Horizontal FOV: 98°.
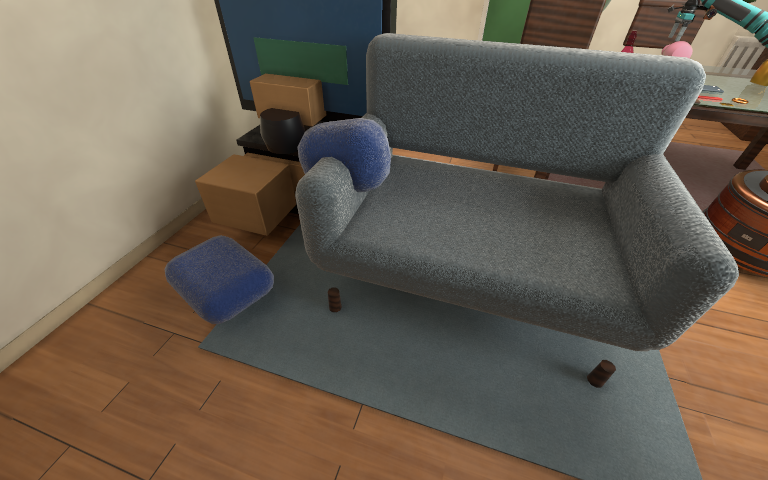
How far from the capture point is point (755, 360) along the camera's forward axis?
1592 millimetres

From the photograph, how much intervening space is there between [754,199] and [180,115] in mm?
3386

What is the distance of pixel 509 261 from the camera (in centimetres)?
135.6

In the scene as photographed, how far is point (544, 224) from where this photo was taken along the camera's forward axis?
5.069ft

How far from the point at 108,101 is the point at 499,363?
2295 mm

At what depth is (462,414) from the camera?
136.9 cm

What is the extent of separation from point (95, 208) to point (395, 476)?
1.907 metres

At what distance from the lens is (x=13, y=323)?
149.5cm

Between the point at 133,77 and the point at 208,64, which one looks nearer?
the point at 133,77

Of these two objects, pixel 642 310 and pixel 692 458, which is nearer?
pixel 642 310

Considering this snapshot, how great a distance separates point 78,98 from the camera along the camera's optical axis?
1546 mm

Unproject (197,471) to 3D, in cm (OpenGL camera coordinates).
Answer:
(-67.9, -84.3, -121.6)

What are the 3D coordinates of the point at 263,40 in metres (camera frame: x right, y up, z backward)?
(-0.695, 1.150, -1.924)

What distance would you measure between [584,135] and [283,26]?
166.1cm

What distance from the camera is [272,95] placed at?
1.943 meters

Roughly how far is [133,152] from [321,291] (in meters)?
1.292

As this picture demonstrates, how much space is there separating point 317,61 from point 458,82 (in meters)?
0.858

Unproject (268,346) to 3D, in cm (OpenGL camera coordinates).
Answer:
(-54.9, -50.6, -158.6)

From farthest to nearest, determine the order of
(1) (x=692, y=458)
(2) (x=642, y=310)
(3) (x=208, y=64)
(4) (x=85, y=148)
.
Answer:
(3) (x=208, y=64), (4) (x=85, y=148), (1) (x=692, y=458), (2) (x=642, y=310)

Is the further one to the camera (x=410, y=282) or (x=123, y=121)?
(x=123, y=121)

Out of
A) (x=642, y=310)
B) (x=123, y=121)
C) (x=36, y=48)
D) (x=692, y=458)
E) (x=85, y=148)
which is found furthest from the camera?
(x=123, y=121)

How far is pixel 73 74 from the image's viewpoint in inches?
59.39

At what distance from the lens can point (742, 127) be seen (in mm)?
3528
